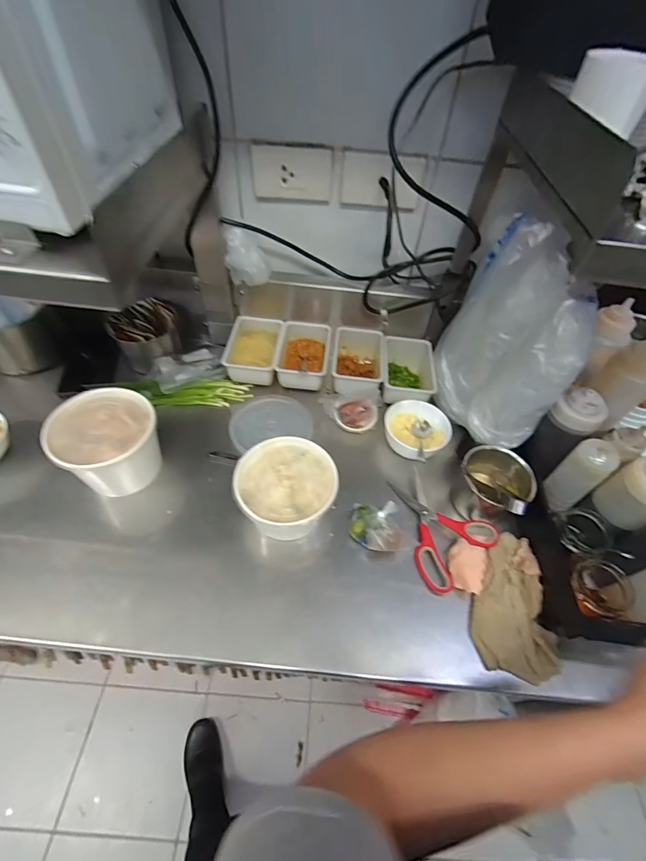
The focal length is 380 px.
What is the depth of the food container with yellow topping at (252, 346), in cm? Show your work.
Endpoints: (257, 317), (245, 384)
Actual size ≈ 12.9 cm
Size in the image = sqrt((257 - 245)^2 + (384 - 317)^2) = 68 px
Distance = focal length * actual size / size in the image = 380 * 12.9 / 68 = 72.1 cm
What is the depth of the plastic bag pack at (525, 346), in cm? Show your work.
Endpoints: (562, 229), (457, 424)
Actual size ≈ 32.9 cm
Size in the image = sqrt((562 - 457)^2 + (424 - 229)^2) = 221 px
Distance = focal length * actual size / size in the image = 380 * 32.9 / 221 = 56.6 cm
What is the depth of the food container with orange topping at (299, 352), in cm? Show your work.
Endpoints: (306, 322), (298, 390)
Actual size ≈ 12.9 cm
Size in the image = sqrt((306 - 298)^2 + (390 - 322)^2) = 68 px
Distance = focal length * actual size / size in the image = 380 * 12.9 / 68 = 72.1 cm
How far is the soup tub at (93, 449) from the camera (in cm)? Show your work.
Endpoints: (40, 443), (159, 443)
Actual size ≈ 17.2 cm
Size in the image = 159 - 40 = 119 px
Distance = focal length * actual size / size in the image = 380 * 17.2 / 119 = 54.9 cm
